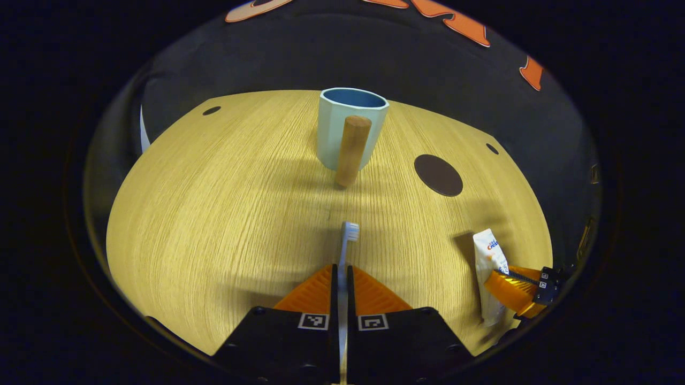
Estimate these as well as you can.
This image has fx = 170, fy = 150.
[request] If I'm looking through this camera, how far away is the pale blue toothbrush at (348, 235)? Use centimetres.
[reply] The pale blue toothbrush at (348, 235) sits about 17 centimetres away.
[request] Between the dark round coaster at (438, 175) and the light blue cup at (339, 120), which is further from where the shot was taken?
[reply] The dark round coaster is deeper.
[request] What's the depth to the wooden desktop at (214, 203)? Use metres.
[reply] Estimated at 0.17 metres.
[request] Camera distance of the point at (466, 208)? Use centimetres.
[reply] Looks like 21 centimetres.
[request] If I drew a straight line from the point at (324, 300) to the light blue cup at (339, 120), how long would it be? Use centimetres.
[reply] About 18 centimetres apart.
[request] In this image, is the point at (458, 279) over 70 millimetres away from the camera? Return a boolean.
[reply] True
